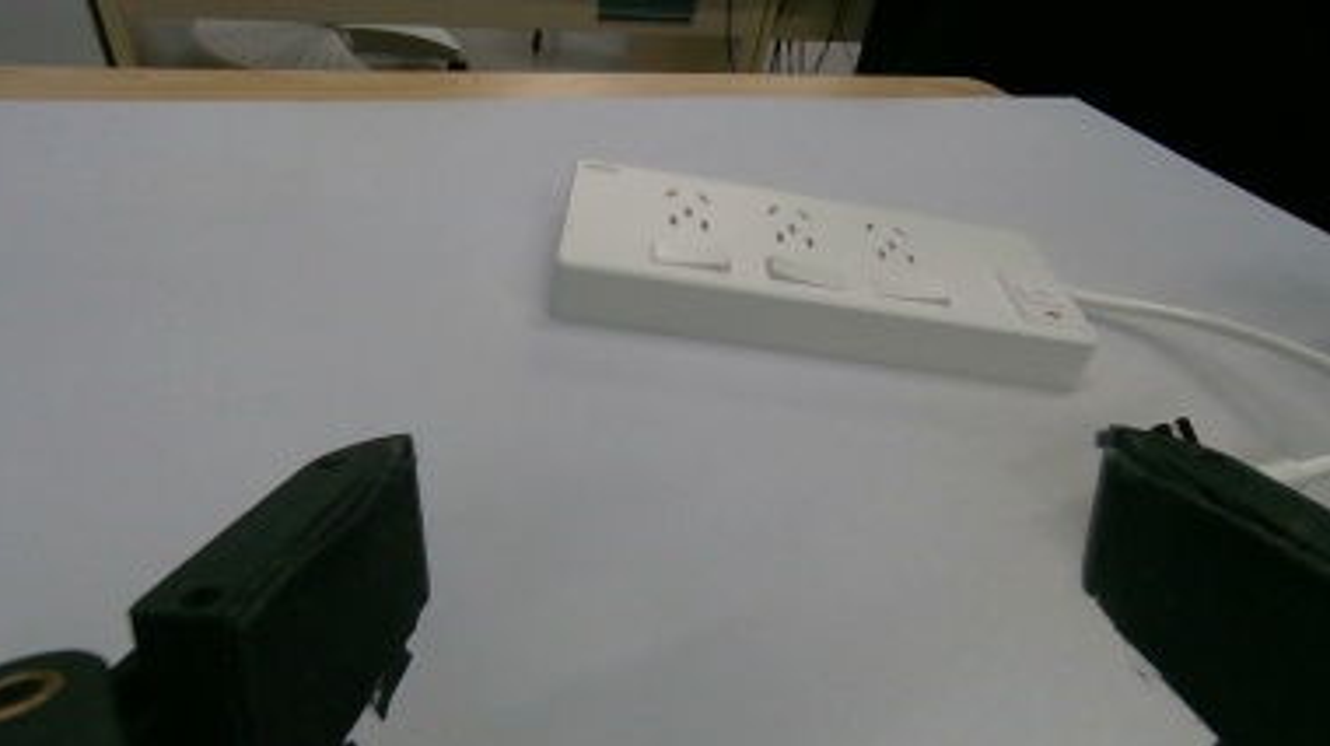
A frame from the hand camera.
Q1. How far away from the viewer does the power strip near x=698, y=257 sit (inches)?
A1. The power strip near x=698, y=257 sits about 11.1 in away.

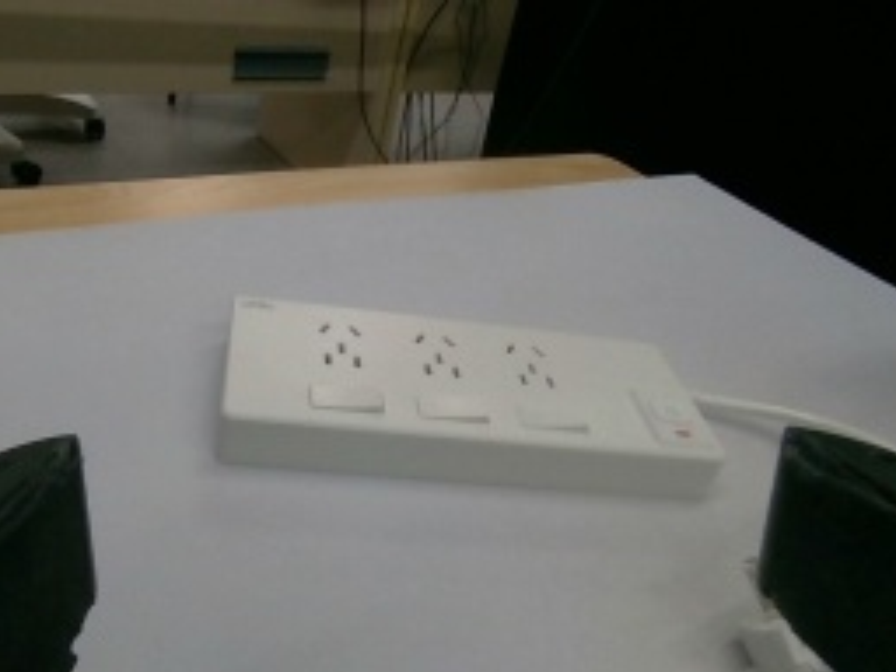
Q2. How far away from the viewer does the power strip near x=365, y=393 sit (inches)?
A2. The power strip near x=365, y=393 sits about 12.1 in away.

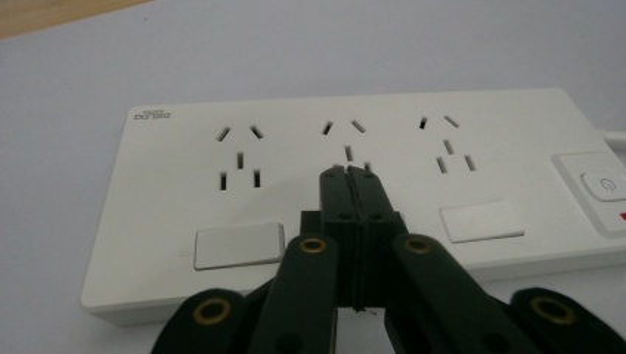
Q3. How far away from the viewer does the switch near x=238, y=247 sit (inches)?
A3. The switch near x=238, y=247 sits about 4.2 in away.

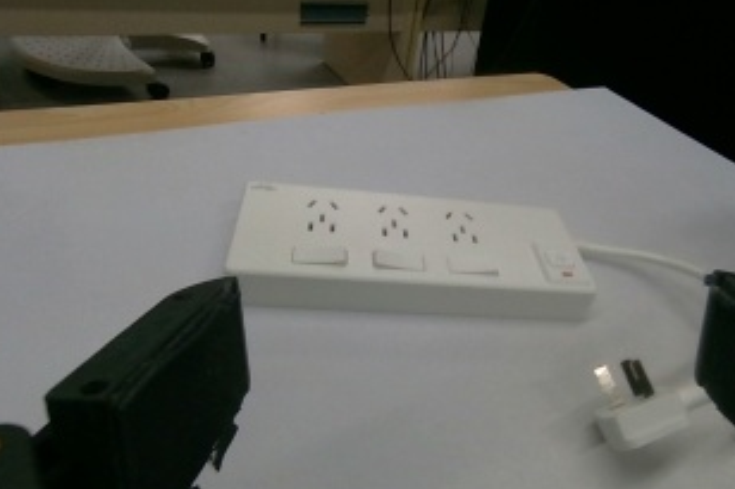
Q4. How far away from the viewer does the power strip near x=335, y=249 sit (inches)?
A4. The power strip near x=335, y=249 sits about 11.5 in away.

